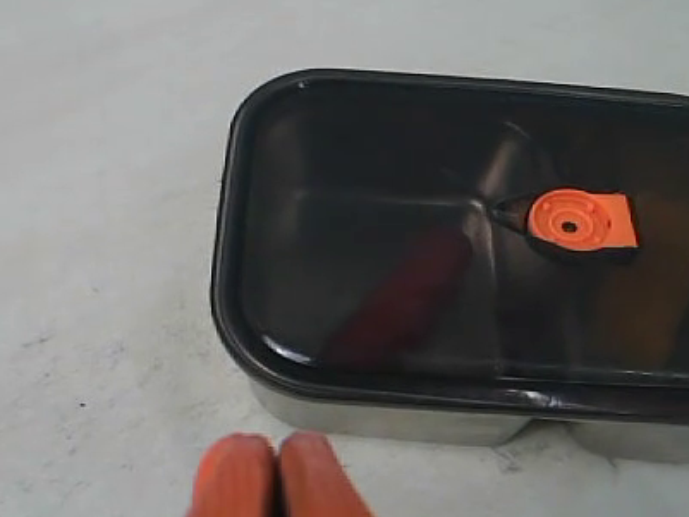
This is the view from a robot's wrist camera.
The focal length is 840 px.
What distance separates the surface at x=164, y=196 from the camera? (in inches) Round it. Just the number. 15
Which of these two is further from the camera: the surface at x=566, y=60, the surface at x=598, y=119? surface at x=566, y=60
Estimate the extra distance from the camera to the surface at x=105, y=270 compared with the surface at x=600, y=375. (in inches) Round it. Just the number. 3
Estimate depth: the surface at x=18, y=279. (in inches) Round it. Just the number. 14
Compute the depth of the surface at x=562, y=449 in camera coordinates. (in inches) Round it. Just the number. 13
How far would I have to move to get from the surface at x=600, y=375 to the surface at x=18, y=279 in a straight line? (in inches) Round it. Just the number. 9
